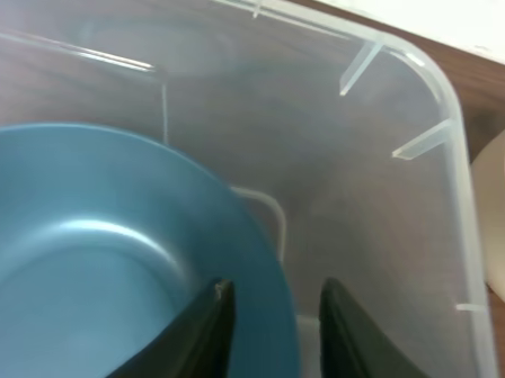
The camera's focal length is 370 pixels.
**To line the hand up with the container at 292,96, how far left or right, and how far up or down?
A) 1cm to the right, 4cm up
B) 1cm to the right, 4cm down**
A

**Compute the distance along the gripper's forward axis from the finger tips to the blue bowl at 79,230. In cm, please. A rough figure will do.**
6cm

**Left of the end effector or right of it, where's the blue bowl at 79,230?
A) left
B) right**
A

**How far ahead, along the approach direction, is the container at 292,96 from the gripper fingers?
A) 7cm
B) 12cm**
A

